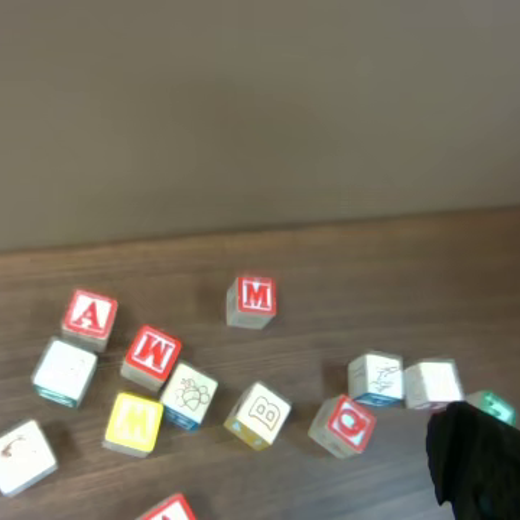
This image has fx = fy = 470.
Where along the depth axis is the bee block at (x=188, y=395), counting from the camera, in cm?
About 30.5 cm.
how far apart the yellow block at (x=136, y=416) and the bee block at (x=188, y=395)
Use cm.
About 3.6 cm.
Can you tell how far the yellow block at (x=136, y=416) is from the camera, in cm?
About 29.0 cm.
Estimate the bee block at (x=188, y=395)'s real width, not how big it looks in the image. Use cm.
About 3.0 cm.
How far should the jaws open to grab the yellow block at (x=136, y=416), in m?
About 0.029 m.
